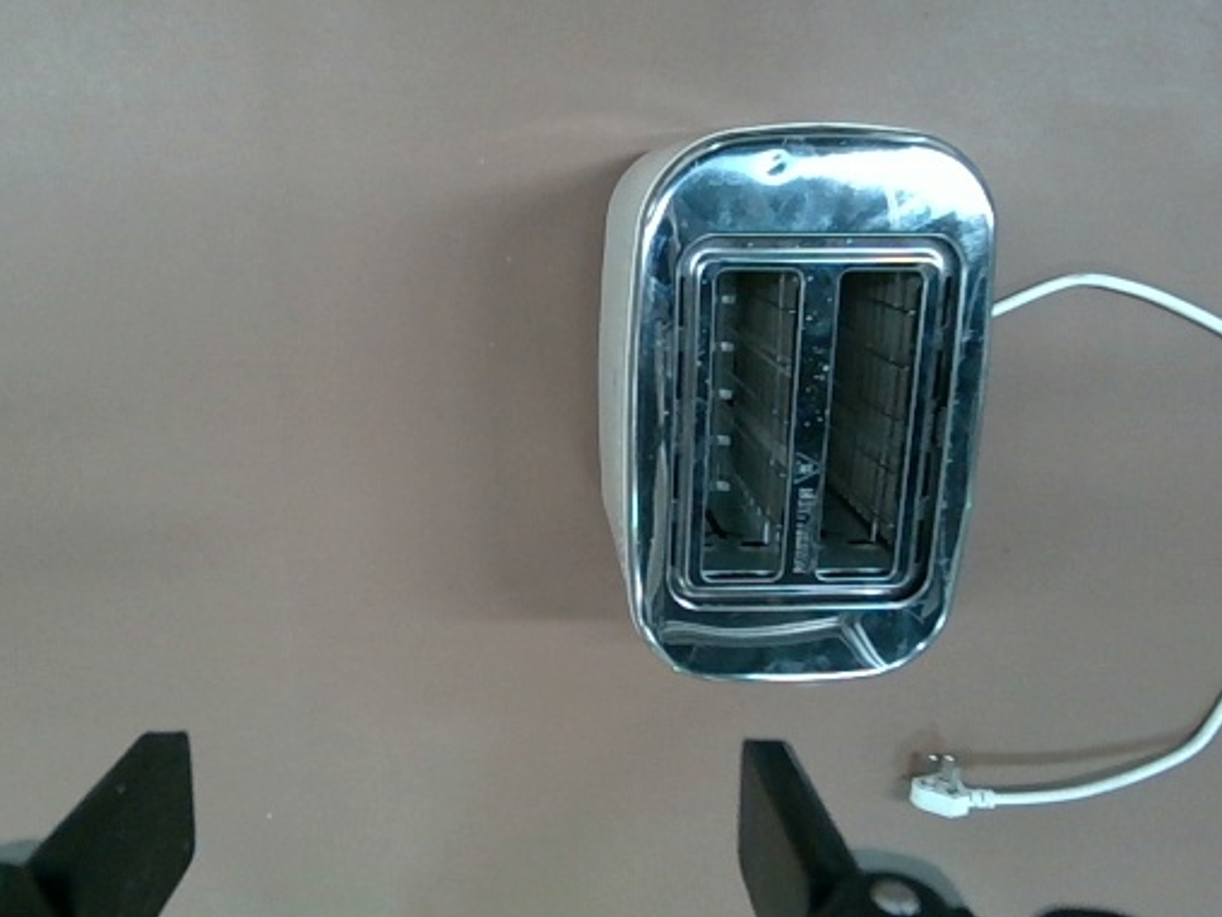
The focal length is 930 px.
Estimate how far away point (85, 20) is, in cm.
52.0
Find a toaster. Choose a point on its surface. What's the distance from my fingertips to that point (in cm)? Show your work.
Where the fingertips would meet: at (474, 759), depth ≈ 16.4 cm
Toaster: at (799, 441), depth ≈ 40.7 cm
Ahead = object depth − fingertip depth = 40.7 − 16.4 = 24.3 cm
Right of the fingertips ≈ 12.6 cm
Down from the fingertips ≈ -5.0 cm
Straight-line distance = √(ahead² + right² + down²) = √(24.3² + 12.6² + (-5.0)²) = 27.8 cm
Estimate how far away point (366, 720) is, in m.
0.63
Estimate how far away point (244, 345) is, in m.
0.57
